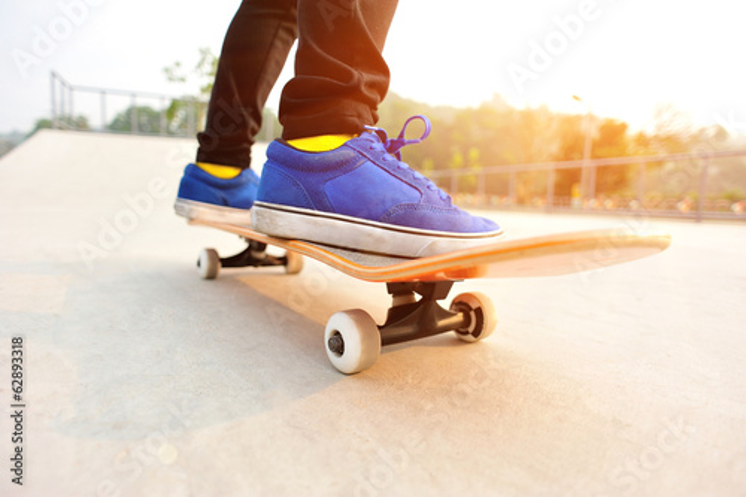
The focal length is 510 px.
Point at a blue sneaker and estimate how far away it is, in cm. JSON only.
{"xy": [363, 200], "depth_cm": 50.9}
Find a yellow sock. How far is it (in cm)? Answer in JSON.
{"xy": [321, 142], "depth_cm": 55.5}
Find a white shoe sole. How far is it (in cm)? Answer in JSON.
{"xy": [361, 232], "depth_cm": 50.8}
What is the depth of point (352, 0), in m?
0.530
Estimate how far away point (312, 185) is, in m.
0.541
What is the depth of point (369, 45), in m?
0.554
